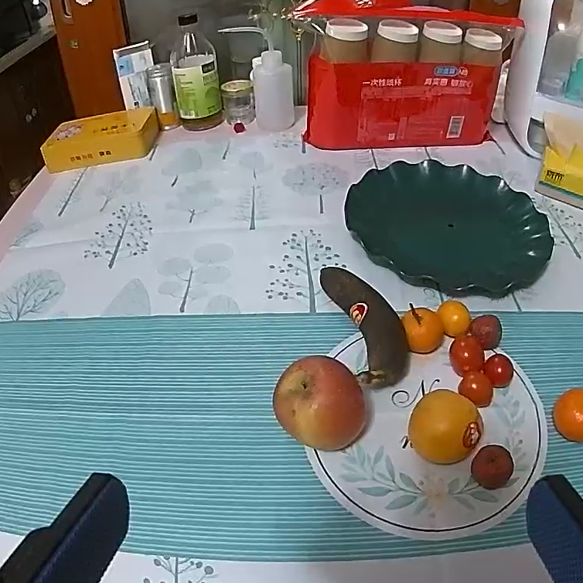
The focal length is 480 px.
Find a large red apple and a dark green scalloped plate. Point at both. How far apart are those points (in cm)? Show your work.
Large red apple: at (318, 397), depth ≈ 32.7 cm
Dark green scalloped plate: at (451, 230), depth ≈ 52.6 cm
Offset in the image plane ≈ 22.7 cm
Depth offset = 52.6 − 32.7 = 19.9 cm
Distance = √(offset in the image plane² + depth offset²) = √(22.7² + 19.9²) = 30.2 cm
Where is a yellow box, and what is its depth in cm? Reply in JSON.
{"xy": [121, 135], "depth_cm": 63.2}
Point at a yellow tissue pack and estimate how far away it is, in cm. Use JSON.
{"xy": [580, 174], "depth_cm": 55.0}
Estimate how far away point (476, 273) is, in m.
0.479
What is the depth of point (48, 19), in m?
1.692
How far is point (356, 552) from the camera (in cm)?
30.9
